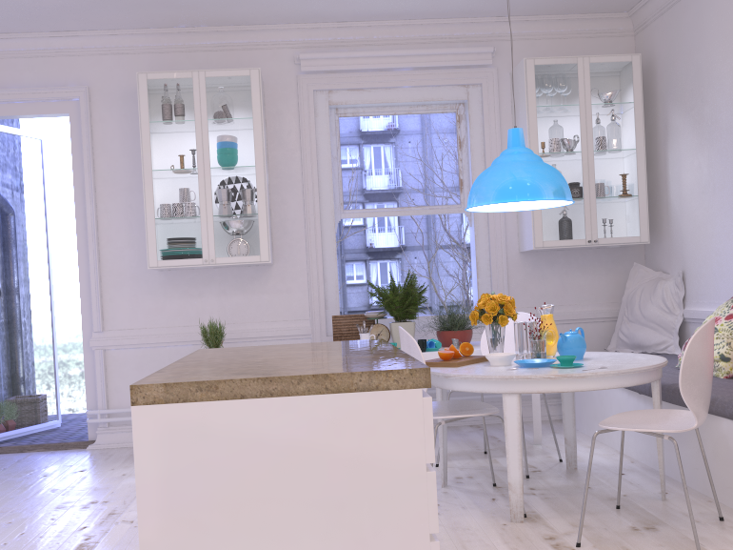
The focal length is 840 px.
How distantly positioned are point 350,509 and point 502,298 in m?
2.49

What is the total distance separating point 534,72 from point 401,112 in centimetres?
102

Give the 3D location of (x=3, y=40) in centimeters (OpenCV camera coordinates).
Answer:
(-254, -164, 595)

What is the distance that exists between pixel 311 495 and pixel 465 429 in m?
4.22

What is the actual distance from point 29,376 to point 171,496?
5375mm

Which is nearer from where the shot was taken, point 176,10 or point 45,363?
point 176,10

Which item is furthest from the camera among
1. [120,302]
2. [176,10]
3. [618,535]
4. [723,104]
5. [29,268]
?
[29,268]

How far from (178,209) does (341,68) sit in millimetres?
1542

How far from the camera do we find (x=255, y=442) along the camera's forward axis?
1.82 m

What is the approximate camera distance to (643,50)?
6.15m

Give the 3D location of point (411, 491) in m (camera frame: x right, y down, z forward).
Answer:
(0.10, 0.48, 1.84)

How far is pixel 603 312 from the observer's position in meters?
6.22

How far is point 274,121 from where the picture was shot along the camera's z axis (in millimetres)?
6105

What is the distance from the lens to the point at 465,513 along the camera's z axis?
374cm

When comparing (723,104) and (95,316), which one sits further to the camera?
(95,316)

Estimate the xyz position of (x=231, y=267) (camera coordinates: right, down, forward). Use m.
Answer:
(-0.97, -0.05, 6.06)

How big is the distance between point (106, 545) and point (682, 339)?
397 centimetres

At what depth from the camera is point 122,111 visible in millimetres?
6032

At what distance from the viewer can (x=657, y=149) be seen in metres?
5.99

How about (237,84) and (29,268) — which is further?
(29,268)

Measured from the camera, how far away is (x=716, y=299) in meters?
5.22

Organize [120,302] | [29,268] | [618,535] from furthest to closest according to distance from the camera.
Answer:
[29,268], [120,302], [618,535]

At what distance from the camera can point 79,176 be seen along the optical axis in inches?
238
